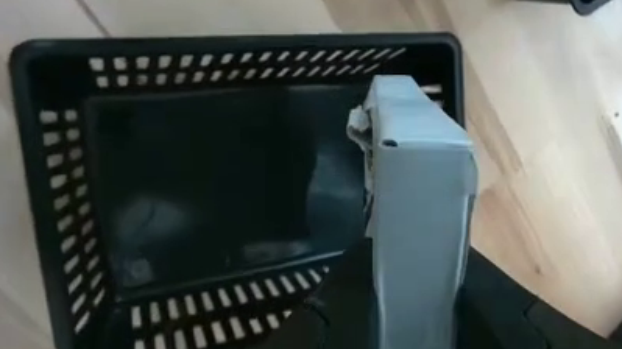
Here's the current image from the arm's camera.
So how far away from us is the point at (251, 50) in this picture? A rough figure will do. 18 centimeters
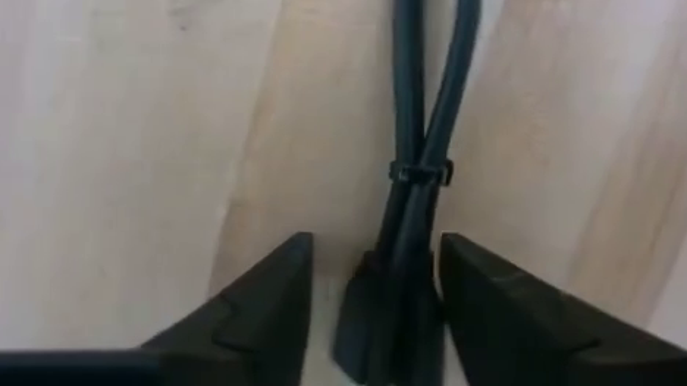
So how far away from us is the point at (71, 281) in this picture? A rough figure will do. 9 centimeters
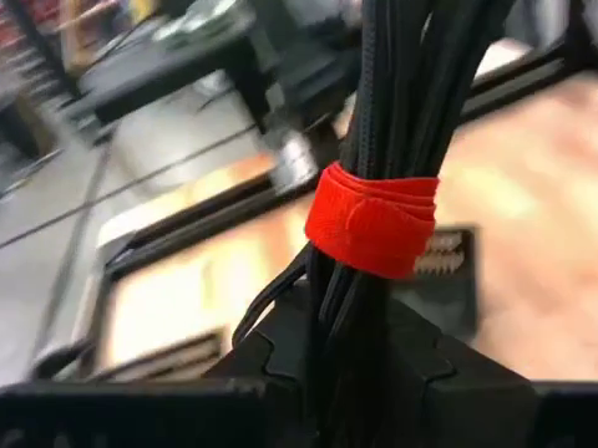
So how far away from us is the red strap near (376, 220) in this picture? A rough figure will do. 8 centimeters
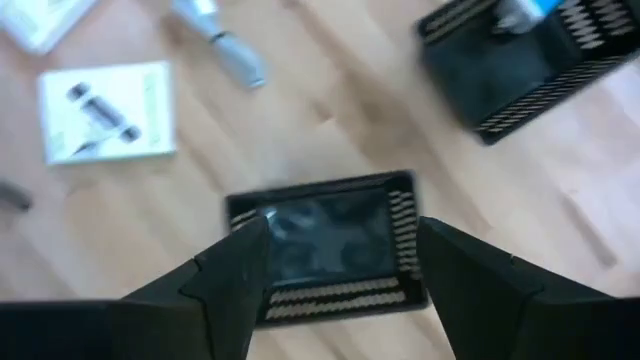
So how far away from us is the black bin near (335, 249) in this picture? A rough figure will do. 31 centimeters
